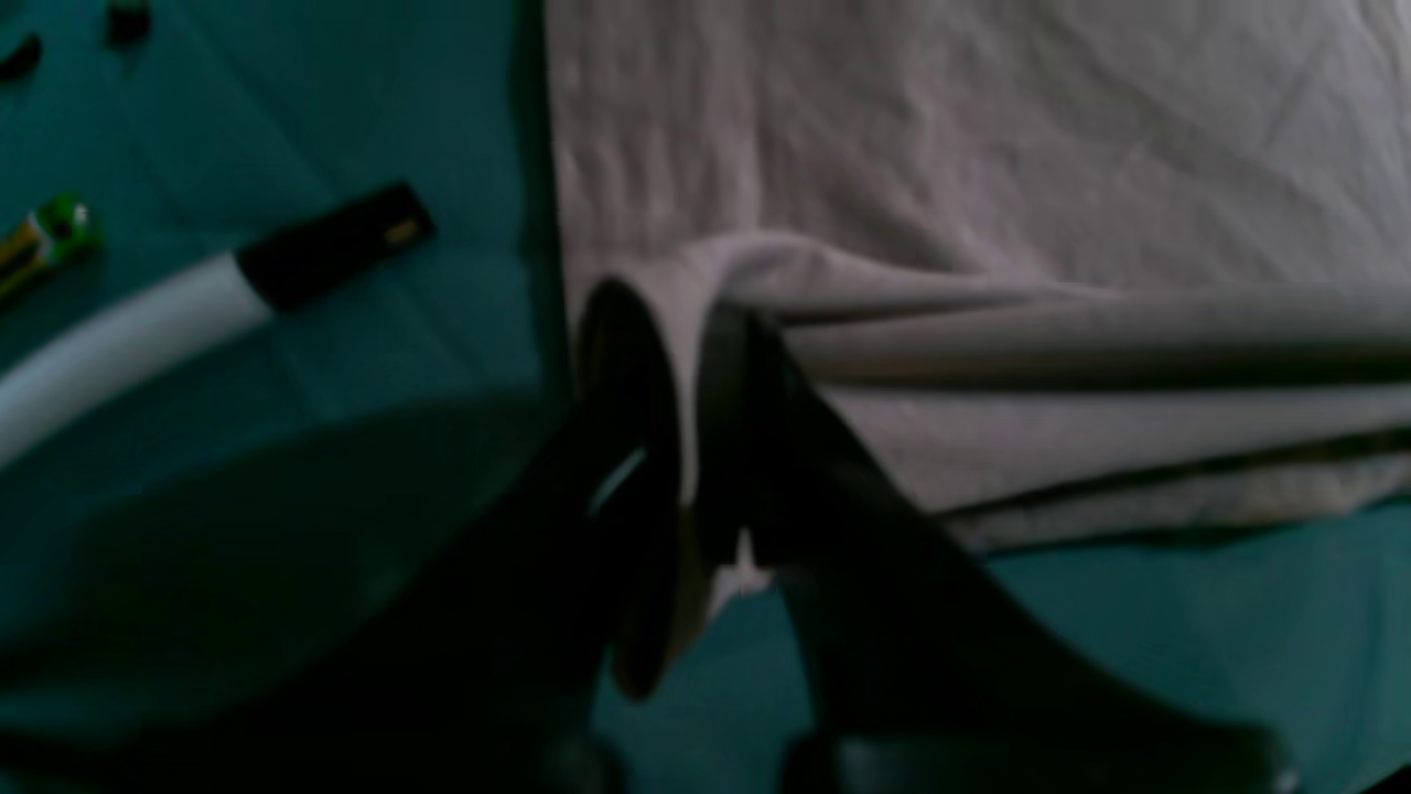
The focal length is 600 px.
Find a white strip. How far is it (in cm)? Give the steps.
Pixel: (203, 307)
Opposite edges: (95, 317), (134, 387)
Size in pixels = sqrt((134 - 95)**2 + (387 - 317)**2) = 80 px
Actual size ~ 1.7 cm
Distance from the camera = focal length * actual size / size in pixels = 600 * 1.7 / 80 = 12.8 cm
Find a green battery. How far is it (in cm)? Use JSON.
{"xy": [56, 235], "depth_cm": 13.5}
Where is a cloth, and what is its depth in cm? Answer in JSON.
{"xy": [1051, 205], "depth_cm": 17.4}
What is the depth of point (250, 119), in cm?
14.6
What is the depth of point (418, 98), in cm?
15.3
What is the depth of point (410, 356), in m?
0.146
